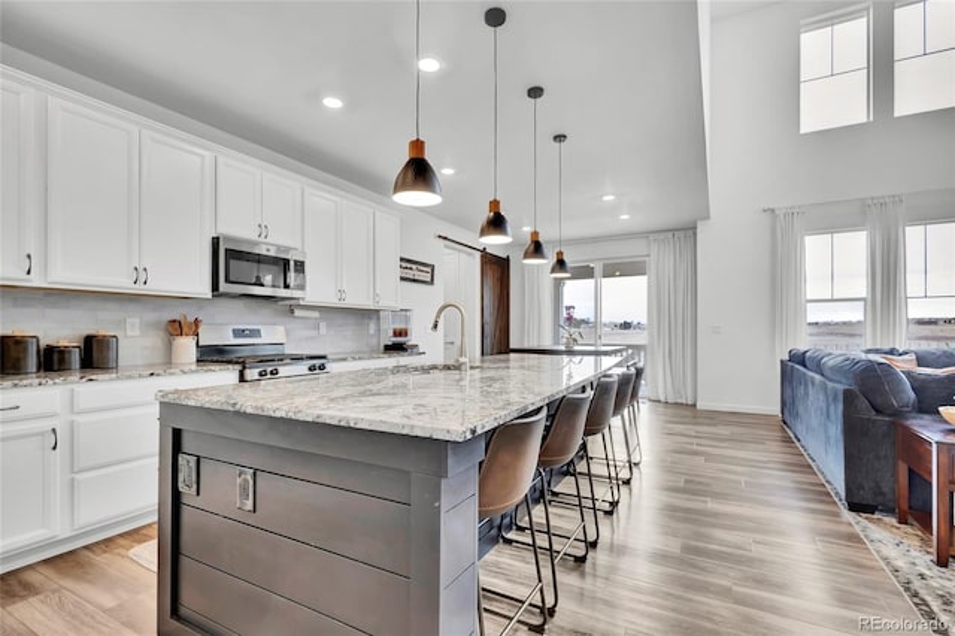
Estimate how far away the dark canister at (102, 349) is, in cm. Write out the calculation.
Opposite edges: (100, 333), (100, 369)
True size: about 21.3 cm
Size in the image = 369 - 333 = 36 px
Focal length: about 450 px
Depth = focal length * true size / size in the image = 450 * 21.3 / 36 = 266.2 cm
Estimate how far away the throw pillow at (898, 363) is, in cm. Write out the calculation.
Opposite edges: (880, 358), (916, 360)
True size: about 32.1 cm
Size in the image = sqrt((916 - 880)^2 + (360 - 358)^2) = 36 px
Depth = focal length * true size / size in the image = 450 * 32.1 / 36 = 401.2 cm
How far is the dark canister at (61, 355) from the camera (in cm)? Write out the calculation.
Opposite edges: (42, 357), (81, 357)
True size: about 21.3 cm
Size in the image = 81 - 42 = 39 px
Depth = focal length * true size / size in the image = 450 * 21.3 / 39 = 245.8 cm
